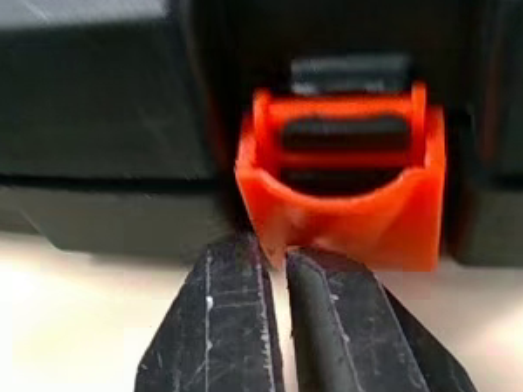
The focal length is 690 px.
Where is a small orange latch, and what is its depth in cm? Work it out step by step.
Location: (337, 173)
Edge pixels: (236, 176), (443, 176)
Apparent size = 443 − 236 = 207 px
Actual size ≈ 2.7 cm
Distance from the camera = focal length × actual size / apparent size = 690 × 2.7 / 207 = 9.0 cm
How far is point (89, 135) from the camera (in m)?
0.096
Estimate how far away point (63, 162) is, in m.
0.102
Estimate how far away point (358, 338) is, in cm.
7.2
